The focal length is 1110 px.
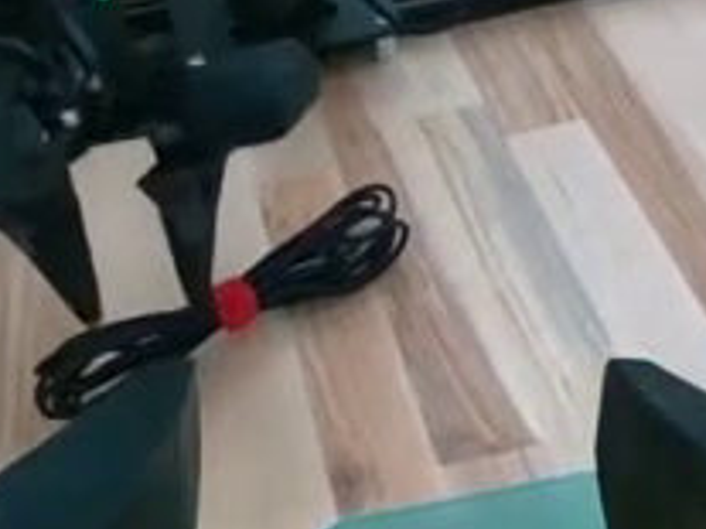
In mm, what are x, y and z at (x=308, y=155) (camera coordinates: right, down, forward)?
(-24, -58, 586)

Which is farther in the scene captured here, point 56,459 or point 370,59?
point 370,59

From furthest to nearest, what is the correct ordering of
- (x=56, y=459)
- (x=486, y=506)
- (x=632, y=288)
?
(x=632, y=288) → (x=486, y=506) → (x=56, y=459)

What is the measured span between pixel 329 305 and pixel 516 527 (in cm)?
16.6

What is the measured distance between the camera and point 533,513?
14.53 inches

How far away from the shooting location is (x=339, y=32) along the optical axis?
0.62 metres

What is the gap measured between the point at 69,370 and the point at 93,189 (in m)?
0.15

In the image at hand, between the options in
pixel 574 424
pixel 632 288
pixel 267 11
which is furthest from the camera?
pixel 267 11

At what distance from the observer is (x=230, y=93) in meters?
0.40

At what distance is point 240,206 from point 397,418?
0.16 meters

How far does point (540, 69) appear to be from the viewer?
2.029 ft

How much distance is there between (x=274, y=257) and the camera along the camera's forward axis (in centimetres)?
50.6

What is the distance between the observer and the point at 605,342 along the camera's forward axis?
480 millimetres

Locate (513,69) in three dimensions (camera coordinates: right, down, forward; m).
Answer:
(0.089, -0.110, 0.621)

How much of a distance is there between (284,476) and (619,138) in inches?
10.03

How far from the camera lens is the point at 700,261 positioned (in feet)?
1.67

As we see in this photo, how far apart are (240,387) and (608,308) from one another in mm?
166

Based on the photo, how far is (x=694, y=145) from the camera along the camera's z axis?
1.842 feet

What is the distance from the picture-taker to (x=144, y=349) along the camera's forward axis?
468 mm

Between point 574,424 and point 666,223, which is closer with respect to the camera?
point 574,424

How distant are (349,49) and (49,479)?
1.877 feet

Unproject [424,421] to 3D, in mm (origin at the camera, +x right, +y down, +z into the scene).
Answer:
(29, 65, 460)

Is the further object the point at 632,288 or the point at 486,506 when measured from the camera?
the point at 632,288
